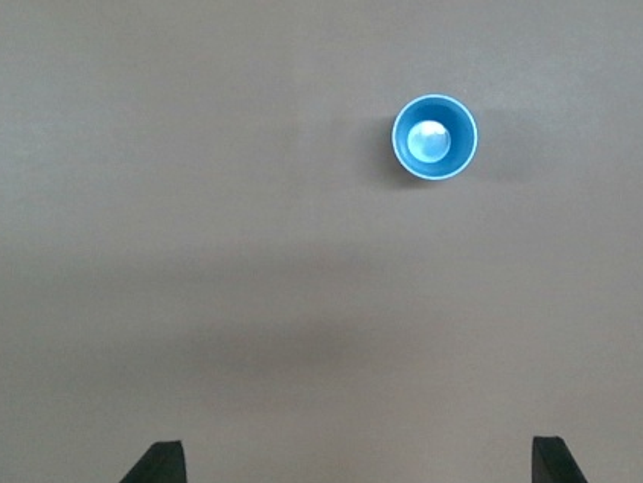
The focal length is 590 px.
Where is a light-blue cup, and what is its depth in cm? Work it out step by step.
Pixel: (433, 133)
Edges: (392, 137), (477, 137)
Span in pixels = 477 − 392 = 85 px
Real span ≈ 8.7 cm
Depth = focal length × real span ÷ span in pixels = 590 × 8.7 ÷ 85 = 60.4 cm
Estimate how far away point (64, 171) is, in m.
0.669
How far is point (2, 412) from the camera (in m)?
0.705
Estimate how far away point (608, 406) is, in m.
0.692
